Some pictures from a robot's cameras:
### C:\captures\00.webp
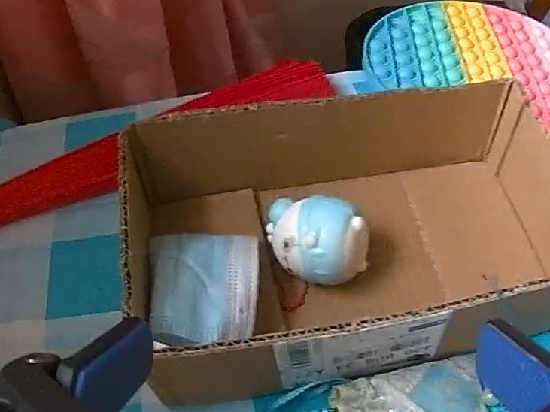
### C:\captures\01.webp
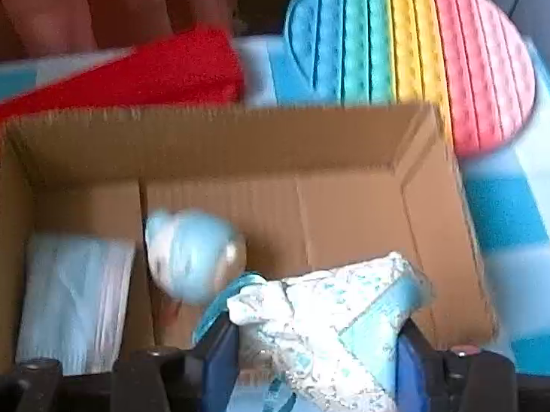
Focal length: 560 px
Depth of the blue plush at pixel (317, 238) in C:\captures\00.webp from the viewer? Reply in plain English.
11 inches from the camera.
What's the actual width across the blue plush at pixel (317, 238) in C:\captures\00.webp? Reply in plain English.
Close to 2 inches.
